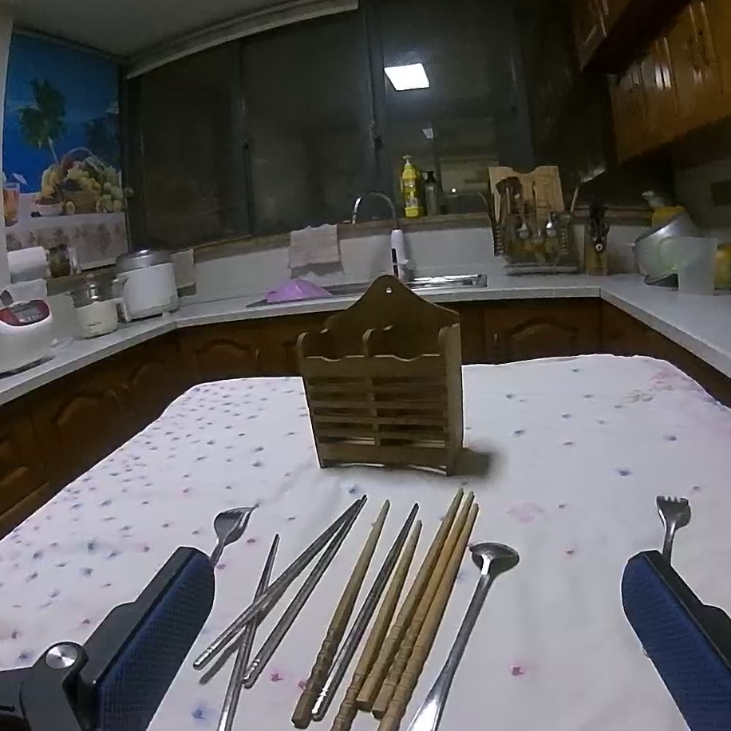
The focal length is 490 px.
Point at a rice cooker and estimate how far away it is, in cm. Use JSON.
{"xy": [149, 292], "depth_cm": 171.4}
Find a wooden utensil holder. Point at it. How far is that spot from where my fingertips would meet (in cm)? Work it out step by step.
Where the fingertips would meet: pixel (418, 544), depth ≈ 12.9 cm
Wooden utensil holder: pixel (380, 371), depth ≈ 45.0 cm
Forward = object depth - fingertip depth = 45.0 - 12.9 = 32.1 cm
Right of the fingertips ≈ -3.3 cm
Down from the fingertips ≈ -7.1 cm
Straight-line distance = sqrt(forward^2 + right^2 + down^2) = sqrt(32.1^2 + (-3.3)^2 + (-7.1)^2) = 33.0 cm
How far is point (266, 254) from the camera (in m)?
2.026
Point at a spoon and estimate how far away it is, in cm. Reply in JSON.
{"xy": [495, 559], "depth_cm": 33.4}
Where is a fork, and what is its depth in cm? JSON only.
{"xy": [673, 508], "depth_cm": 35.7}
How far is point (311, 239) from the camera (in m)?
1.953
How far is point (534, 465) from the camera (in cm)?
46.2
